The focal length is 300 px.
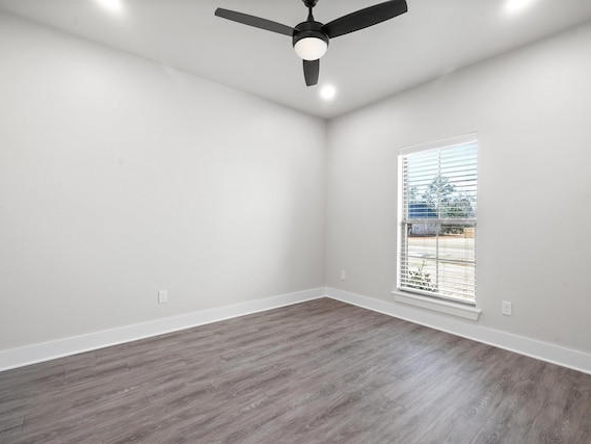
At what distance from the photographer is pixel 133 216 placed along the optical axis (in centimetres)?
300

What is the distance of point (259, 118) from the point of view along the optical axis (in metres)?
3.93

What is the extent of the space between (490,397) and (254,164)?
3316mm

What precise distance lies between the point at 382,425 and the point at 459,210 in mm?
2351

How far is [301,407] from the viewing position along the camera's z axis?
1.92m

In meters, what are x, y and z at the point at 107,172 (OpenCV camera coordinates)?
(-1.78, -0.47, 2.86)

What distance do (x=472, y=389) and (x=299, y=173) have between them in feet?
10.6

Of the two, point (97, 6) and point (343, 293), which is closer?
point (97, 6)

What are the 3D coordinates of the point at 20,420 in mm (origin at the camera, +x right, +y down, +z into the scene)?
(-1645, 1188, 1817)

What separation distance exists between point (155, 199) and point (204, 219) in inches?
22.4

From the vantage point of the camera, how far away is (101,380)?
2266mm

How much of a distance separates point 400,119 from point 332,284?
2.57 metres

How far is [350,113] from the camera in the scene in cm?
438

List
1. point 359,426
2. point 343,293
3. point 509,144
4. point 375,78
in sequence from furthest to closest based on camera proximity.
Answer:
point 343,293
point 375,78
point 509,144
point 359,426

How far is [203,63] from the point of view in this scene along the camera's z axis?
123 inches

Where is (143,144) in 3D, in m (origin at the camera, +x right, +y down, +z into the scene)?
(-1.54, -0.80, 3.07)

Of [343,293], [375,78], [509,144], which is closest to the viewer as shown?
[509,144]

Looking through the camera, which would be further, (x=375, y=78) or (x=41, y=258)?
(x=375, y=78)

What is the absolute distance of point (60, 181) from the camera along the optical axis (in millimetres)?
2645

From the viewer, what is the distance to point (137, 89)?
9.96 feet

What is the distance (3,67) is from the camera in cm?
243

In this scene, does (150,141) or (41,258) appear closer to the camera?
(41,258)

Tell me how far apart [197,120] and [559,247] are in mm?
3789
